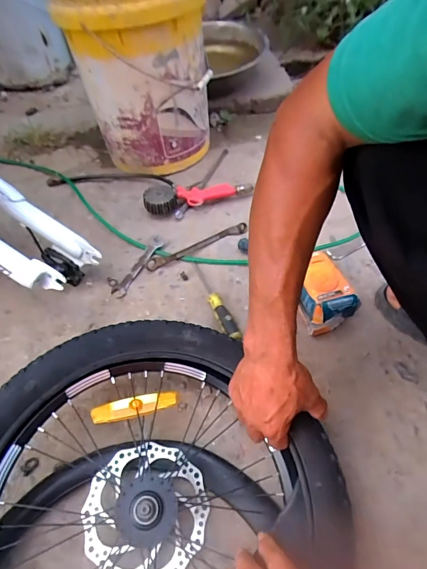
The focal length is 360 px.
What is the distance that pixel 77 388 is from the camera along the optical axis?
1.552 ft

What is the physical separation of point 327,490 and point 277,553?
0.278 feet

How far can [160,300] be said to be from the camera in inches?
26.54

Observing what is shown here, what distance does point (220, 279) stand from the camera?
2.300 feet

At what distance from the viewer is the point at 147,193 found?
0.80 metres

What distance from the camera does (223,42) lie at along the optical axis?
1279 millimetres

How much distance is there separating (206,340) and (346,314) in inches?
9.86

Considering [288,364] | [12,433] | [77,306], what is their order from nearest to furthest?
[288,364]
[12,433]
[77,306]

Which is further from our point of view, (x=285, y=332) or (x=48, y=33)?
(x=48, y=33)

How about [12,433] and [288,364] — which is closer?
[288,364]

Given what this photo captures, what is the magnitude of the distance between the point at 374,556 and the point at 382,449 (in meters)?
0.13

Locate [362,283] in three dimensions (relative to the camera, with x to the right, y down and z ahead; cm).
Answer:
(27.7, -0.3, 67.1)

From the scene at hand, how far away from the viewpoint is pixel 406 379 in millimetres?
556

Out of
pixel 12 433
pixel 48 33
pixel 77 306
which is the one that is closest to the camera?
pixel 12 433

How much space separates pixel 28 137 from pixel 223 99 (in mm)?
590

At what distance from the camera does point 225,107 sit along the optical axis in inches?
44.87

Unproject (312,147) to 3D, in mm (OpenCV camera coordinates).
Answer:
(86, -118, 312)

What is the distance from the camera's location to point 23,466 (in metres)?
0.51

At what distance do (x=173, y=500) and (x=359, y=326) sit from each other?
39.9cm

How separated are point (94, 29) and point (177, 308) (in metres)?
0.55

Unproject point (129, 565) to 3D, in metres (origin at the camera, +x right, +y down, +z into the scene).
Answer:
(-0.098, 0.327, 0.422)

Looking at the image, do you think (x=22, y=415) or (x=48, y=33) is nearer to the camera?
(x=22, y=415)

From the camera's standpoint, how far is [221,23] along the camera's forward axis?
1.25 meters
